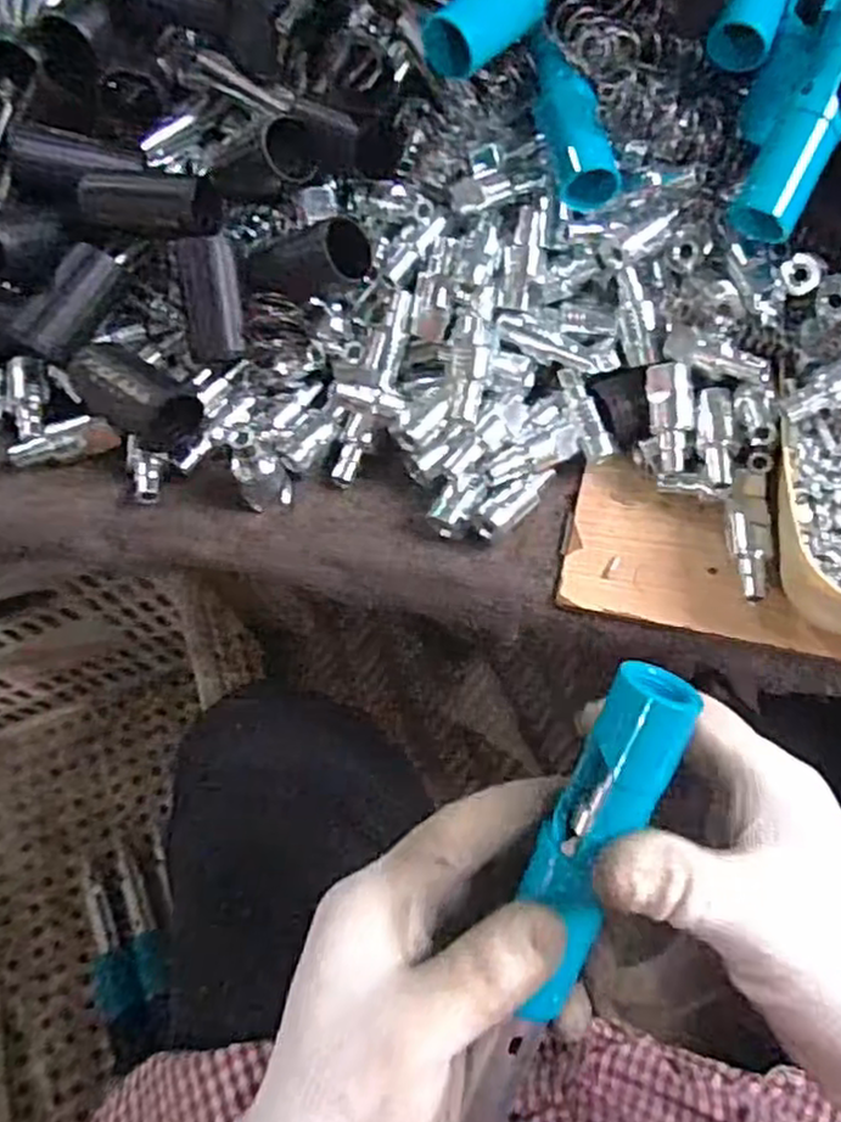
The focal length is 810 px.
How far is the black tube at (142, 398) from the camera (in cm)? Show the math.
Edges: (72, 358), (194, 436)
Physical size: about 7.3 cm
Apparent size = sqrt((194 - 72)^2 + (436 - 358)^2) = 145 px
Depth = focal length * physical size / apparent size = 810 * 7.3 / 145 = 40.8 cm
